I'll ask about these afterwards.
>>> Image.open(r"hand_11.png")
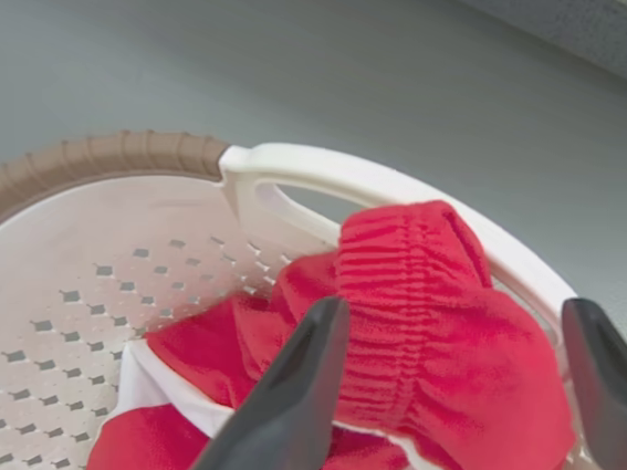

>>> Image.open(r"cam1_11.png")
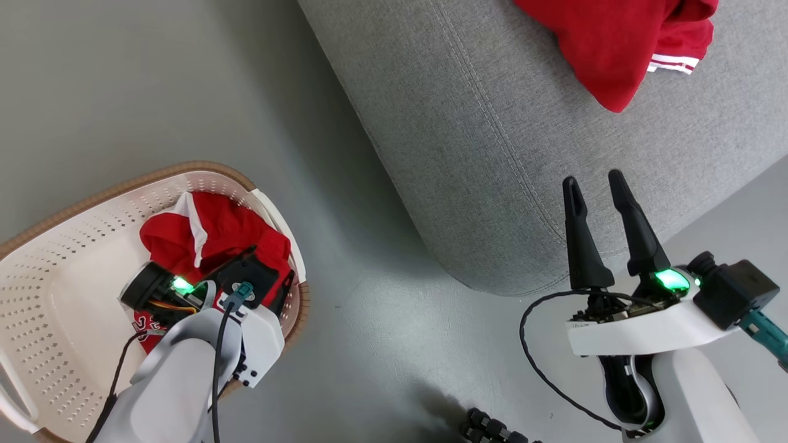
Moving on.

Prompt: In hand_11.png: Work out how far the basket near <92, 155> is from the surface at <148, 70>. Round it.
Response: 26 centimeters.

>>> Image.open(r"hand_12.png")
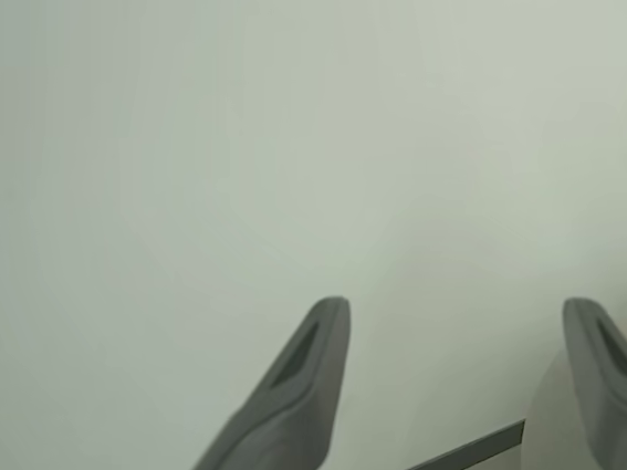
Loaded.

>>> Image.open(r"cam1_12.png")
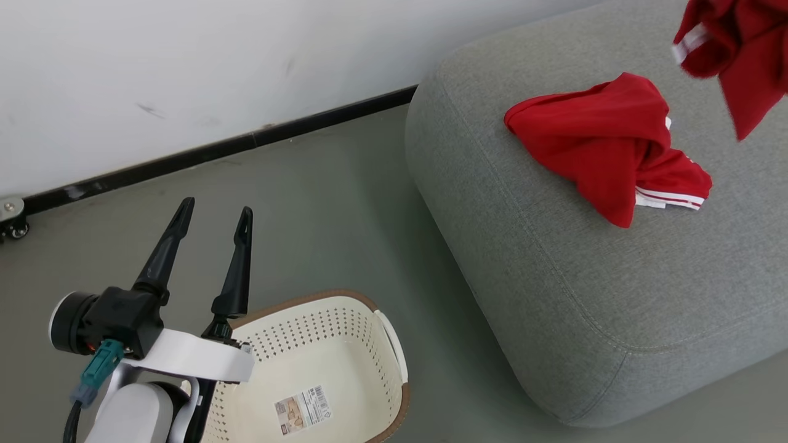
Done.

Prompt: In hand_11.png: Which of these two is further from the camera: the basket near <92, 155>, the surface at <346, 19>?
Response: The surface at <346, 19>.

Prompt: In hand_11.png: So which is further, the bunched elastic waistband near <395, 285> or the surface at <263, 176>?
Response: The surface at <263, 176>.

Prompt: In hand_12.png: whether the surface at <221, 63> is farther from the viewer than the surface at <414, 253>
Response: No.

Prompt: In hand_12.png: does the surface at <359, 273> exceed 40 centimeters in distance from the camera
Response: Yes.

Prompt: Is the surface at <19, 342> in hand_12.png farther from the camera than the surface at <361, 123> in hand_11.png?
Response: Yes.

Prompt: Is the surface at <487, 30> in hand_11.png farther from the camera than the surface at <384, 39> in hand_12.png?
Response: No.

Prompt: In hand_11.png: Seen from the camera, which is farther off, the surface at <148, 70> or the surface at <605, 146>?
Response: The surface at <148, 70>.

